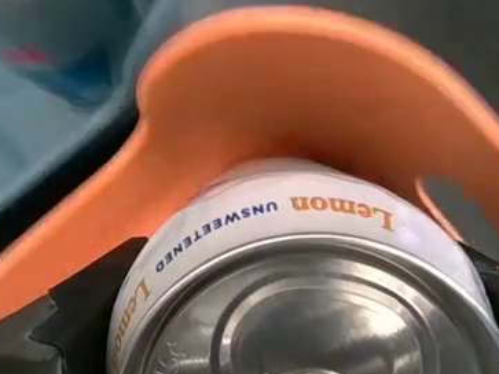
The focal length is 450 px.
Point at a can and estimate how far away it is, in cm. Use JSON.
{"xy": [301, 318], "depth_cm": 6.5}
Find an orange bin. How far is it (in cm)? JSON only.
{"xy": [241, 69], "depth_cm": 9.9}
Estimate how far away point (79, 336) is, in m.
0.066
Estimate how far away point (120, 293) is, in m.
0.078
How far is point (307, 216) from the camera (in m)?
0.067
